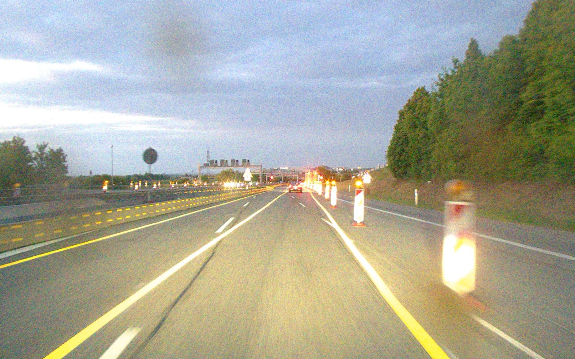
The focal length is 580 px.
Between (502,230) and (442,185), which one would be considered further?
(442,185)

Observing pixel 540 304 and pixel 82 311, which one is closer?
pixel 82 311

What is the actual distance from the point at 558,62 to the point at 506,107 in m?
12.1

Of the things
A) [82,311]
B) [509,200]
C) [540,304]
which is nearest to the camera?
[82,311]

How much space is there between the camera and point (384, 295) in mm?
7665

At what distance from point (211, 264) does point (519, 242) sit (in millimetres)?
8418

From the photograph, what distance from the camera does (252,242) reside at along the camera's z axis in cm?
1441

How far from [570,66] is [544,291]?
21328mm

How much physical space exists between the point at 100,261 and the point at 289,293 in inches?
181

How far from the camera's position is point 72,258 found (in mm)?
11254

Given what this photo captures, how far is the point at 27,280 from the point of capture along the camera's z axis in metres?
8.67

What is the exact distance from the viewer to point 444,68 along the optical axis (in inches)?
2219

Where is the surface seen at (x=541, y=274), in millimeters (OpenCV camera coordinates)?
(4248, 1518, 9564)

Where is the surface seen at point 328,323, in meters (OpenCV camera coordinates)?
(0.45, 1.49, 6.26)

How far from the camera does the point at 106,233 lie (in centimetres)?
1627

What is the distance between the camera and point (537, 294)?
7.91 metres

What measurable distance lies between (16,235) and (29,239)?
575mm

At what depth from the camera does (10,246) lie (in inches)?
486

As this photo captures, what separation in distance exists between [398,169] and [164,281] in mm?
55908

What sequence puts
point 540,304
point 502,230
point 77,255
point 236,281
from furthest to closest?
point 502,230 > point 77,255 > point 236,281 > point 540,304

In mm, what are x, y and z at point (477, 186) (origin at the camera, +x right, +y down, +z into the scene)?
(13109, 488, 39397)

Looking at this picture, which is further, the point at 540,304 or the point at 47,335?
the point at 540,304

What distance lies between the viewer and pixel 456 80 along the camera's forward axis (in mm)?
49789
